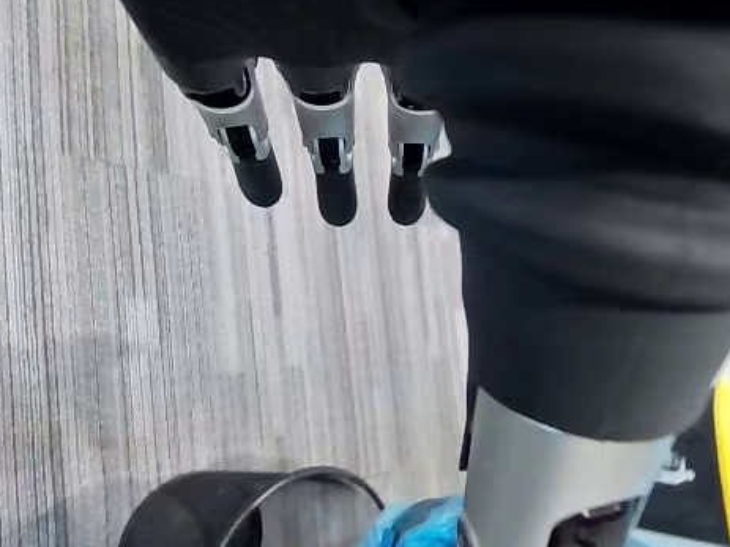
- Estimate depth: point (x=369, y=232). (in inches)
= 32.6
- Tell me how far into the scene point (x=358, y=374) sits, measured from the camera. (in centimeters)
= 76.2
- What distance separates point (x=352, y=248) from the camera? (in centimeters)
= 80.0
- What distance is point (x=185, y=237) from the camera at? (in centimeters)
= 62.7
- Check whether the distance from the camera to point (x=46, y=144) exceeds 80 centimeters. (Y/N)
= N
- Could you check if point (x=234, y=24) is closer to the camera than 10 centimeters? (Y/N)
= Y
